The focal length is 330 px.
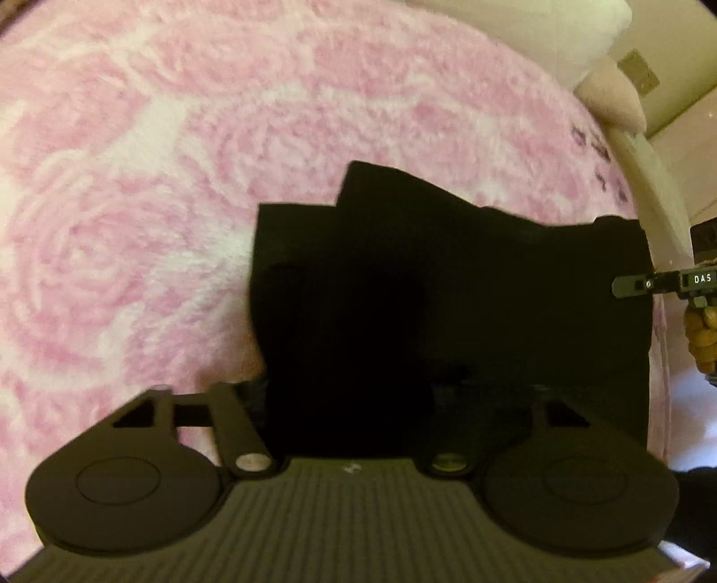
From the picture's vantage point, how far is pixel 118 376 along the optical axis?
0.12 meters

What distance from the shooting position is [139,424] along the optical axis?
0.239 feet

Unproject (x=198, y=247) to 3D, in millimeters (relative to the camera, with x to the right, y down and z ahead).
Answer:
(-82, -22, 159)

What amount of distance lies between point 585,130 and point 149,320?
0.56 m

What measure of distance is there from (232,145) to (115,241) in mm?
92

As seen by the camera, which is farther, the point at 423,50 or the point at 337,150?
the point at 423,50

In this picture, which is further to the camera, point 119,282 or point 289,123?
point 289,123

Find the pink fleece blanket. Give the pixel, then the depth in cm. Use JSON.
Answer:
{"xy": [134, 202], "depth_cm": 15.2}

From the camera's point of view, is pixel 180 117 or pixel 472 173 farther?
pixel 472 173

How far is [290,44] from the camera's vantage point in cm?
23.3

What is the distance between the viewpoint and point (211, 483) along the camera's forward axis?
0.05 m

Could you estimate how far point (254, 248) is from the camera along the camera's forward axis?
6.50 inches

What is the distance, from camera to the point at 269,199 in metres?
0.18

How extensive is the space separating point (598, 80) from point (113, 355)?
81.2cm

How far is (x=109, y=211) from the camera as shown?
14.5 cm

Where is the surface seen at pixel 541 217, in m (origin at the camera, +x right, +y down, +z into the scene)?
(0.162, -0.064, 0.260)

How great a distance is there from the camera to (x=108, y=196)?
0.15m

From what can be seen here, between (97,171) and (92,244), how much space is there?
0.05 m
